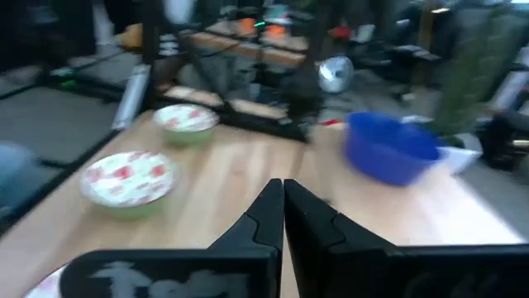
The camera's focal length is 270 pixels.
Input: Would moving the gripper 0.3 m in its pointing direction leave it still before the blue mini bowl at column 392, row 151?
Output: No
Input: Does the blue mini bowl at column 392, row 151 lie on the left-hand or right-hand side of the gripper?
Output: Right
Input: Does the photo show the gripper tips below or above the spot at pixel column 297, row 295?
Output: Above
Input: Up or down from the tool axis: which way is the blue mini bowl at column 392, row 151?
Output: Down
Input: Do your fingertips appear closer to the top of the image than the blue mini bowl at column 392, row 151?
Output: No
